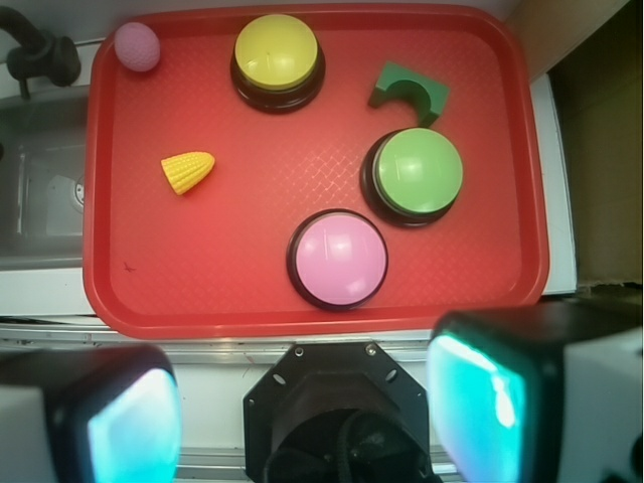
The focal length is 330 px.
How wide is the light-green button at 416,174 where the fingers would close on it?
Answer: ~7.4 cm
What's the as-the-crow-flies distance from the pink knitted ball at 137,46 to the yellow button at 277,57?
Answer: ~12.7 cm
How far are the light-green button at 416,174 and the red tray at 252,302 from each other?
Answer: ~17.9 cm
